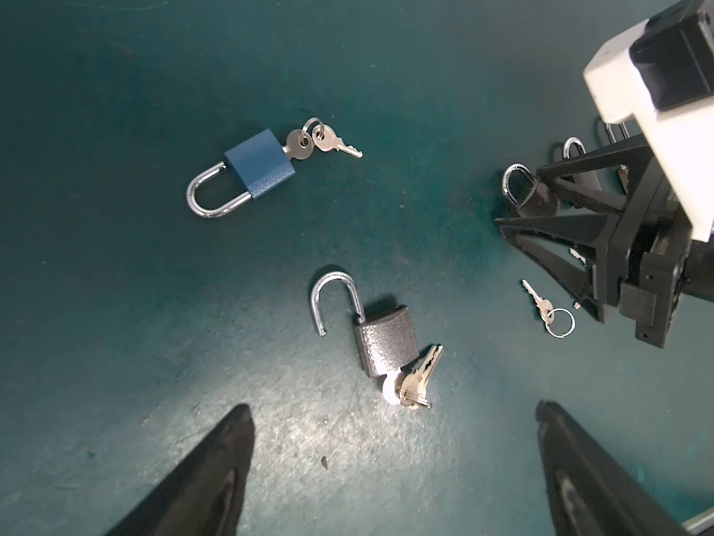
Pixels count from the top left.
(1) If the grey padlock at [383, 339] were turned to face the blue padlock at [259, 168], would it be facing to the right or left in the photo?
A) right B) left
Solution: B
(2) Should someone push the key at [300, 147] rightward, as the camera sees it, to bring it within the gripper's reach?
A) no B) yes
Solution: B
(3) Shifting the grey padlock at [383, 339] which way, left or right in the camera view, would widen the horizontal gap between it and the blue padlock at [259, 168]?
A) left B) right
Solution: B
